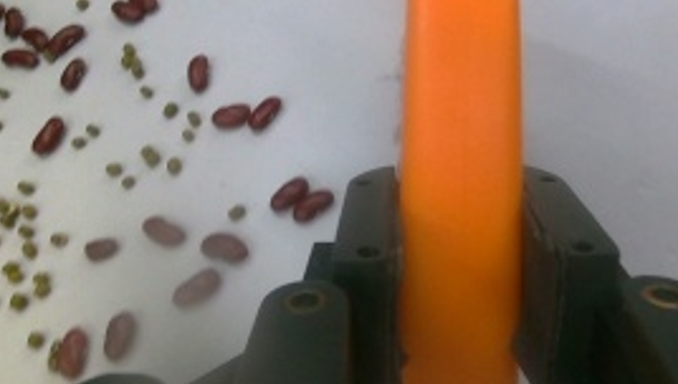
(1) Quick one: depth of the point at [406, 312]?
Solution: Approximately 88 mm.
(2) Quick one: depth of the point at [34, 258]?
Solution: Approximately 207 mm.
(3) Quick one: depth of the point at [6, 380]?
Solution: Approximately 189 mm.
